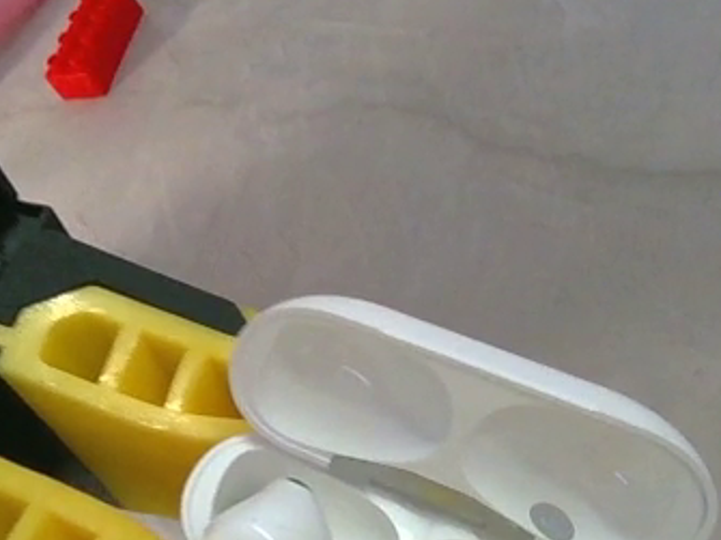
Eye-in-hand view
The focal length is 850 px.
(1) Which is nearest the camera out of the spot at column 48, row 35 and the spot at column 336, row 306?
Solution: the spot at column 336, row 306
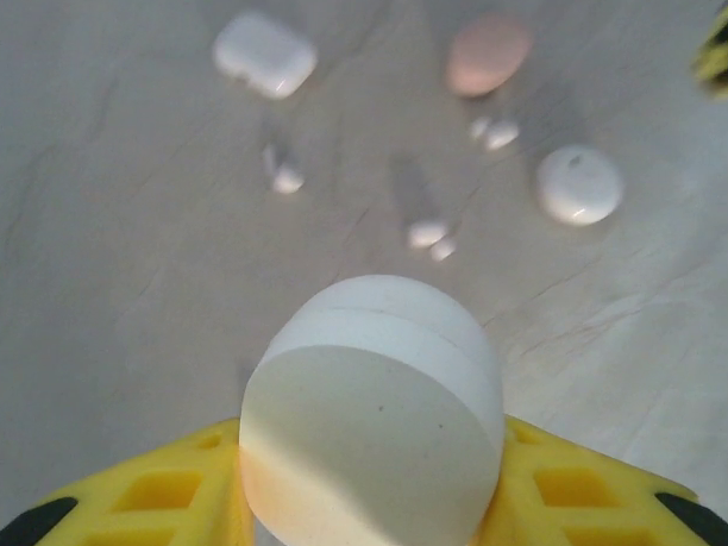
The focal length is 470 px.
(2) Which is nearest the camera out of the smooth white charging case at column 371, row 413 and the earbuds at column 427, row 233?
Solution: the smooth white charging case
